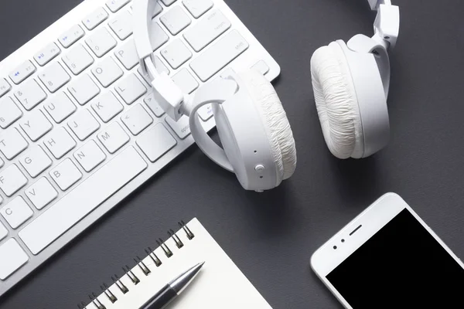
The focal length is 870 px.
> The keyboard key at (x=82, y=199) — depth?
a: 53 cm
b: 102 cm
a: 53 cm
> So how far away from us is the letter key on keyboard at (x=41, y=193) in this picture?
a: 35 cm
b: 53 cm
b: 53 cm
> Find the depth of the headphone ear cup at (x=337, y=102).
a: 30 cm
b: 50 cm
b: 50 cm
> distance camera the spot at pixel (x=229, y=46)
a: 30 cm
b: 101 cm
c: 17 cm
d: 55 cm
d: 55 cm
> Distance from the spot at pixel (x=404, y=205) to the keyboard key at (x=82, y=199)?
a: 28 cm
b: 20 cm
b: 20 cm
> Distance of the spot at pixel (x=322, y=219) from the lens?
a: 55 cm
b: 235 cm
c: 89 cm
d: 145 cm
a: 55 cm
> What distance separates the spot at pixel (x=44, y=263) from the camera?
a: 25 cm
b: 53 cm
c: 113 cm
b: 53 cm
